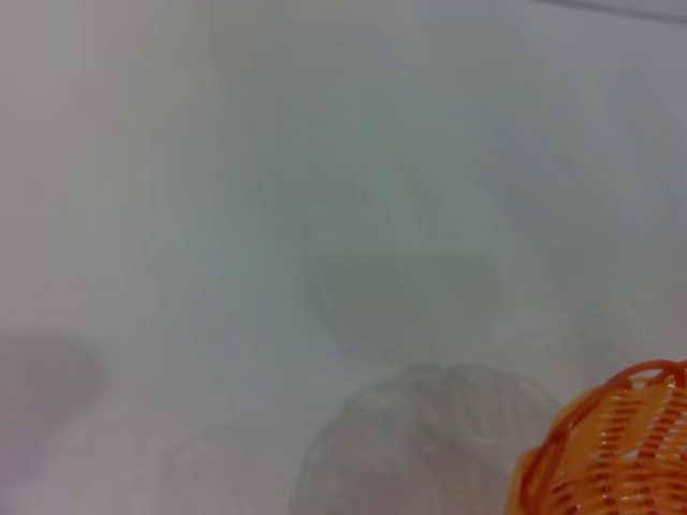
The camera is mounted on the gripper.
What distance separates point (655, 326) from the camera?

~39.8 cm

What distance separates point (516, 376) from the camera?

~33.1 cm

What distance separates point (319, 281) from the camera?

~29.9 cm

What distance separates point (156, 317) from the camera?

~25.5 cm

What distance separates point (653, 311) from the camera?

~40.3 cm

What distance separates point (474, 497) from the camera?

~28.4 cm

